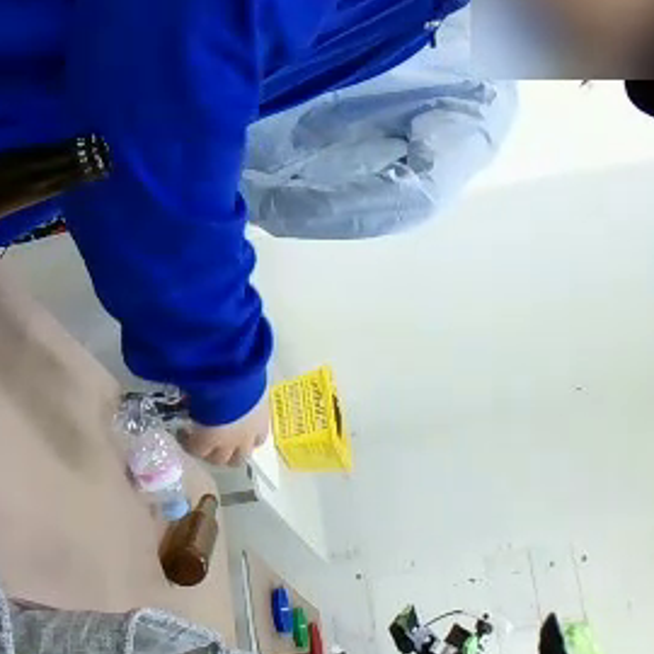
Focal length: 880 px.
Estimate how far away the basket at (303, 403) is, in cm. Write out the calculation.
Real size: about 27.7 cm
Edges: (299, 379), (318, 471)
Apparent size = sqrt((318 - 299)^2 + (471 - 379)^2) = 94 px
Distance = focal length * real size / apparent size = 880 * 27.7 / 94 = 259.3 cm
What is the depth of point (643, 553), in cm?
355.8
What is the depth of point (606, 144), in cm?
215.0
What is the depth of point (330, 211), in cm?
120.5
